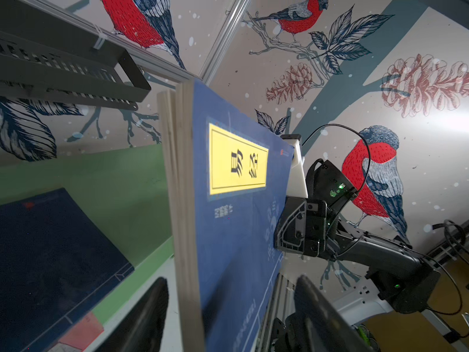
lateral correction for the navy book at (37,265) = left
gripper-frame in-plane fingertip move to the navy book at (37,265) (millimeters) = 172 to the left and 63 down
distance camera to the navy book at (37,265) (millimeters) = 178
